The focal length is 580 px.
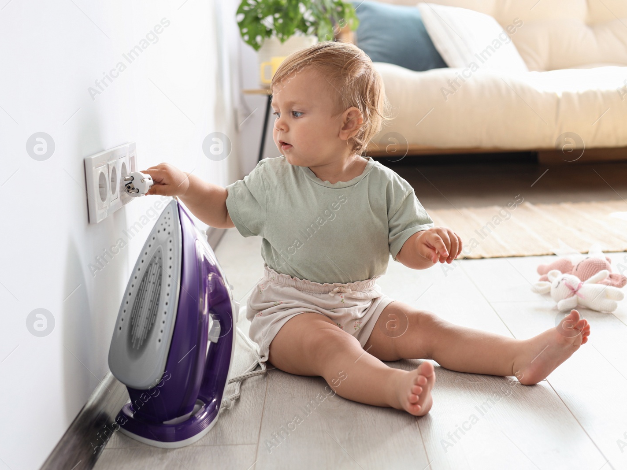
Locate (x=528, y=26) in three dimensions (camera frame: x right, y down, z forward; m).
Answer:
(0.98, -0.95, 2.66)

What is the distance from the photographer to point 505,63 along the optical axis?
2.31 meters

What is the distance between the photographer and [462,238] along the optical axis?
1624mm

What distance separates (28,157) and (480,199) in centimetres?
176

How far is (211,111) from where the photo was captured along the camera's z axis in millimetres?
1663

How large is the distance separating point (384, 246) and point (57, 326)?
50 centimetres

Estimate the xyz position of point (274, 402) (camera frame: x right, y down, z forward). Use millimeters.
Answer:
(-54, 233, 810)

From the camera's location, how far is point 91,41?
2.37ft

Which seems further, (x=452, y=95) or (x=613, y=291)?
(x=452, y=95)

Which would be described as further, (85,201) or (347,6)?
(347,6)

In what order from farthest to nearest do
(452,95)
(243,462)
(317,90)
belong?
1. (452,95)
2. (317,90)
3. (243,462)

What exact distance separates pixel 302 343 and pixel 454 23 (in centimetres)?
189

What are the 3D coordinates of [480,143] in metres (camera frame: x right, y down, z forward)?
(0.60, -0.33, 2.12)

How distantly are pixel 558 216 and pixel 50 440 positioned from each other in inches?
63.9

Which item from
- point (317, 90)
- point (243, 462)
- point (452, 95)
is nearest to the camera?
point (243, 462)

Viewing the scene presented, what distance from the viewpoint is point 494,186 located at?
2.31 m

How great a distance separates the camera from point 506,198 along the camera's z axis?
2.10 m

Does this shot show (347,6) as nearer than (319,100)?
No

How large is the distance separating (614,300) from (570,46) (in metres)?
1.87

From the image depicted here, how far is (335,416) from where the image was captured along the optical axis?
765 mm

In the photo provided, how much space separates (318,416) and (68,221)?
398 mm

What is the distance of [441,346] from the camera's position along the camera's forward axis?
89 cm

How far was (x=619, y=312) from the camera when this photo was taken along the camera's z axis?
1096mm
